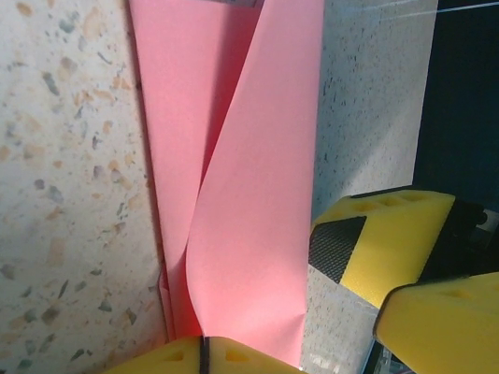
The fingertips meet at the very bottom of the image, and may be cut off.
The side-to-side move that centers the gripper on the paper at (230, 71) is 0.6 cm to the right.
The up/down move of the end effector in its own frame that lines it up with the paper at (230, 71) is 6.5 cm up.
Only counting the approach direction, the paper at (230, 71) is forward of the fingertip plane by 3.0 cm.
